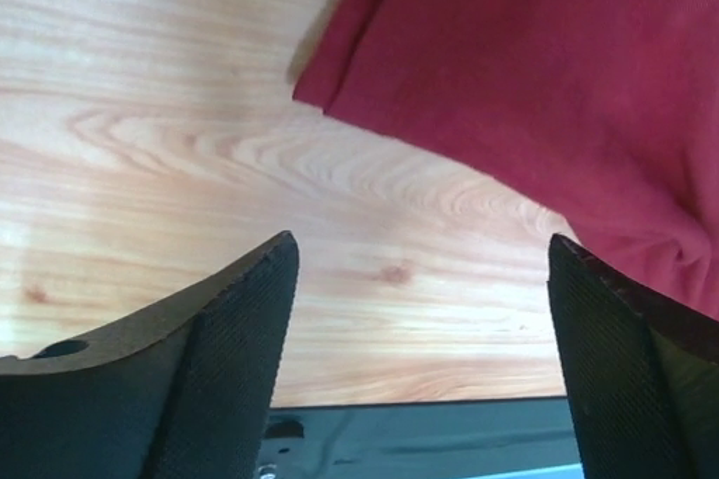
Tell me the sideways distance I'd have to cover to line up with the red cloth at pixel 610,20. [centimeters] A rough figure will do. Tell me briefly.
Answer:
Just about 6 cm right.
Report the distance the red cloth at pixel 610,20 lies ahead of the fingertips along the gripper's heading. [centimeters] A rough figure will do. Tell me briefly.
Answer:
Something like 7 cm.
